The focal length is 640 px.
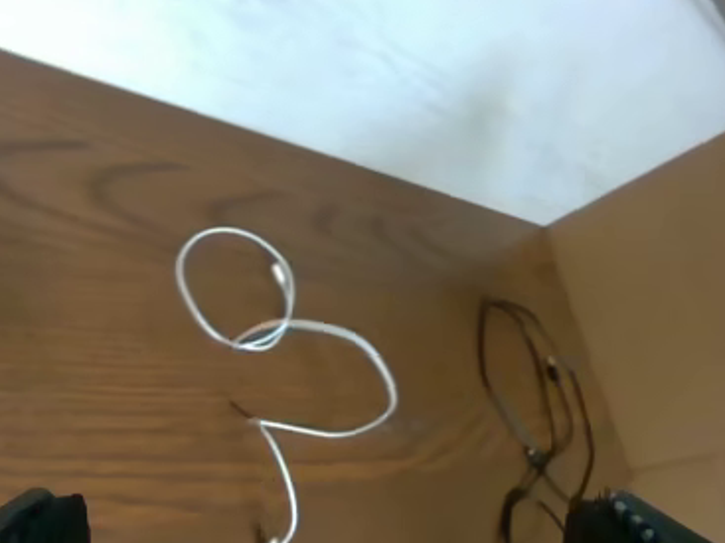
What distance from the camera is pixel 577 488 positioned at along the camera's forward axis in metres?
0.823

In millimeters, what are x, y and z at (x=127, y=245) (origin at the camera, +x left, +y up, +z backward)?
(178, 19, -477)

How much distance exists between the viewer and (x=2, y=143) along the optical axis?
1.431 ft

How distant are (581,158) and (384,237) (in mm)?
341

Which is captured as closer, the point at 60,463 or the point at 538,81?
the point at 60,463

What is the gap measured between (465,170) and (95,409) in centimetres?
58.3

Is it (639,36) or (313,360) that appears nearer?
(313,360)

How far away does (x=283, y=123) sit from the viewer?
64.9 cm

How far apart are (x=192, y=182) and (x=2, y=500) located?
0.981 ft

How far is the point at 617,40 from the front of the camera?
674 mm

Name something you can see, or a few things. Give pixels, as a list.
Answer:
- white cord [265, 332]
- black cord [532, 419]

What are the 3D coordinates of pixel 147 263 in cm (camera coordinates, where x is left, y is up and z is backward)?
(16.5, 0.6, -48.2)

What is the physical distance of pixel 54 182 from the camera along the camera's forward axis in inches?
17.79

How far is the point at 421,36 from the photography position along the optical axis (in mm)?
587

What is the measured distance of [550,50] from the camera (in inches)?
25.85

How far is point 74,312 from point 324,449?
0.766ft

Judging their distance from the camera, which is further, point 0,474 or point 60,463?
point 60,463

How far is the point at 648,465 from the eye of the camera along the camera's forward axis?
3.117 feet
